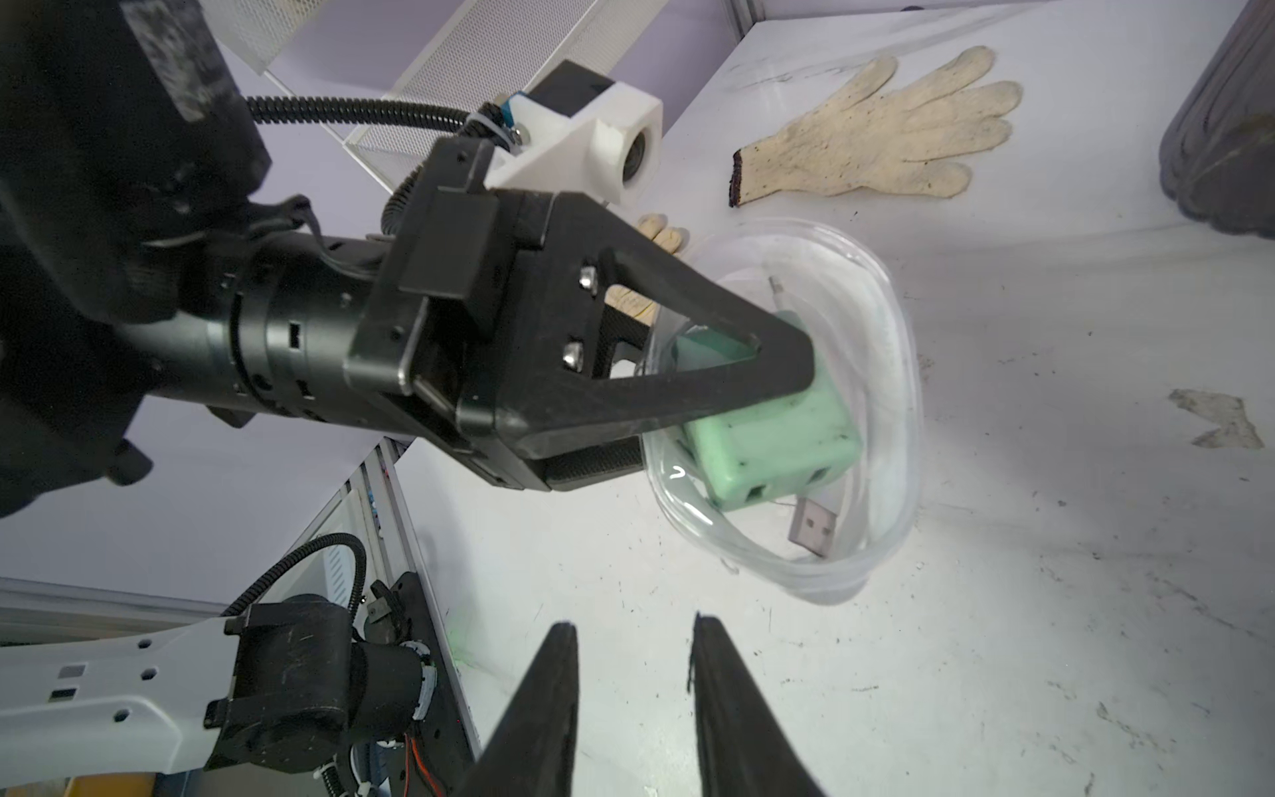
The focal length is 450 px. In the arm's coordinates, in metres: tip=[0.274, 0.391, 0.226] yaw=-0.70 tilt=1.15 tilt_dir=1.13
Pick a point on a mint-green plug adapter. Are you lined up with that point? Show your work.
Mint-green plug adapter: pixel (780, 442)
Spot straight below the gripper: (820, 697)
Error right in the picture ≈ 0.036 m, after correcting for the viewing angle (in raw pixels, the point is left of the landing spot)
Error up in the picture ≈ 0.043 m
Picture right, in the arm's axes = (cos(yaw), sin(yaw)) = (cos(-0.70), sin(-0.70)) = (0.765, -0.644)
Picture up, in the arm's axes = (-sin(yaw), cos(yaw)) = (0.644, 0.765)
Move = error right × picture right + error up × picture up = 0.036 × (0.765, -0.644) + 0.043 × (0.644, 0.765) = (0.055, 0.010) m
Target = tip + move = (0.274, 0.391) + (0.055, 0.010) = (0.329, 0.401) m
Length of the move = √(0.055² + 0.010²) = 0.056 m
Lined up (within 0.02 m)? 0.056 ≥ 0.02, so no
